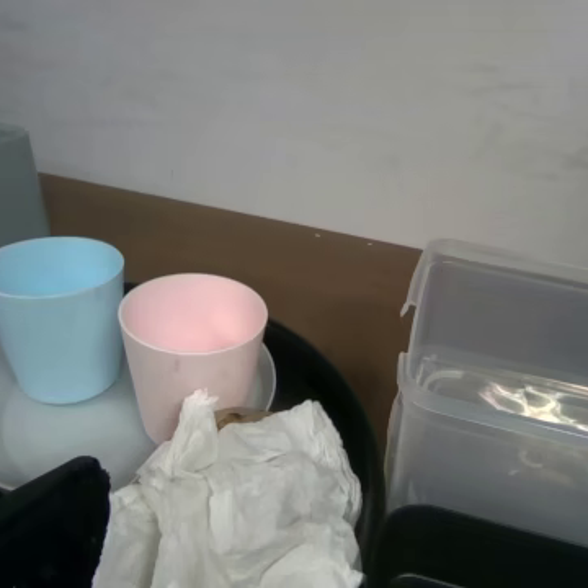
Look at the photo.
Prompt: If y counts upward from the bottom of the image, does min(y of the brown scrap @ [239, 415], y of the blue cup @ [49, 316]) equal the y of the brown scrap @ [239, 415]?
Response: Yes

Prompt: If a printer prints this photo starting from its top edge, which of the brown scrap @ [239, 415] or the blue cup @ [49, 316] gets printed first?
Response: The blue cup

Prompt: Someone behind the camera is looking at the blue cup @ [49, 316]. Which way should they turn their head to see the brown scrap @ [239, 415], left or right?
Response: Right

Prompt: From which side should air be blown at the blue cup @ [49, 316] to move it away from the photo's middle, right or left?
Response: Right

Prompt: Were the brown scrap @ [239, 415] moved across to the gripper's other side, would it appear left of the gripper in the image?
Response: No

